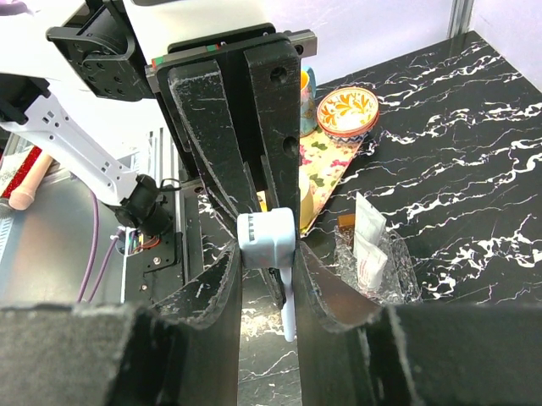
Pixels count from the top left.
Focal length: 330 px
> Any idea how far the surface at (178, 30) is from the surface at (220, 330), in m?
0.126 m
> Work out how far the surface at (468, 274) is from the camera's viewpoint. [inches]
19.3 in
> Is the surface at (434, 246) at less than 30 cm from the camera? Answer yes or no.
no
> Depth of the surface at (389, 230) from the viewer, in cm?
55.9 cm
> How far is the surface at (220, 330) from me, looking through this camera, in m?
0.074 m
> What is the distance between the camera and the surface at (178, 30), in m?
0.141 m
